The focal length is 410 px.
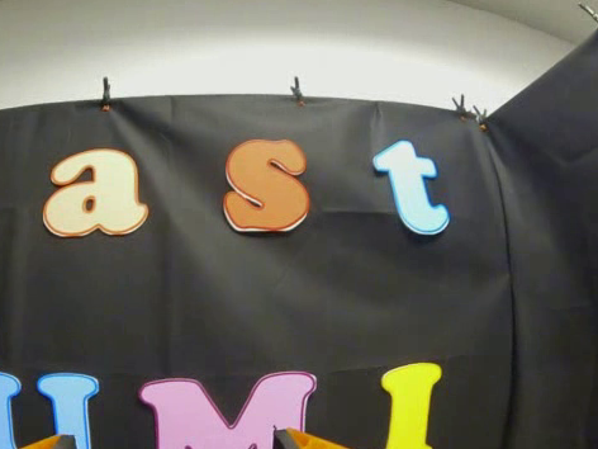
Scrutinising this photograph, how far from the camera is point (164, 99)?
2.948 ft

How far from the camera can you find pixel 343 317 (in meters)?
0.830

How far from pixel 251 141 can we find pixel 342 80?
2.933 feet

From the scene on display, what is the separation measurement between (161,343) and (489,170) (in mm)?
1040

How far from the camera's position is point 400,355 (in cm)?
83.4

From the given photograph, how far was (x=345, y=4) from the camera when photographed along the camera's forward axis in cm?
183.5

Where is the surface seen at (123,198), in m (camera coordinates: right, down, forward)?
(-0.360, -0.066, 0.791)

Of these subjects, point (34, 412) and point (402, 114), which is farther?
point (402, 114)

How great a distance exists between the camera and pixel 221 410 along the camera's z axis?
693 millimetres

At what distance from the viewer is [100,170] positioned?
799mm

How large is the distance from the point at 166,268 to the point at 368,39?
1610 millimetres

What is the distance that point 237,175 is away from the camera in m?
0.875

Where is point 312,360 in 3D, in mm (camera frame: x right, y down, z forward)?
(39, 307, 778)

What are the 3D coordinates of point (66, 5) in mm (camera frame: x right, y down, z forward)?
(-1015, -1279, 1482)

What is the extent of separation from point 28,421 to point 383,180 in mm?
995

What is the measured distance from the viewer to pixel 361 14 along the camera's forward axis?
1.827 m

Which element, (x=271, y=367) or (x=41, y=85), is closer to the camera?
(x=271, y=367)

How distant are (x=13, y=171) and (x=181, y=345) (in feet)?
1.904

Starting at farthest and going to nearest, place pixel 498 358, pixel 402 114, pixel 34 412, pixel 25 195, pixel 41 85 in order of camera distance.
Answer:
pixel 41 85 > pixel 402 114 > pixel 498 358 > pixel 25 195 > pixel 34 412

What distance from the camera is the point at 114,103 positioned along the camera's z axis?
2.845 ft

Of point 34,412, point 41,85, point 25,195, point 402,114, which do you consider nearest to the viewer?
point 34,412

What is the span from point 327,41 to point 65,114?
4.224 feet

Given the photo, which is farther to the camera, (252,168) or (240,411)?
(252,168)
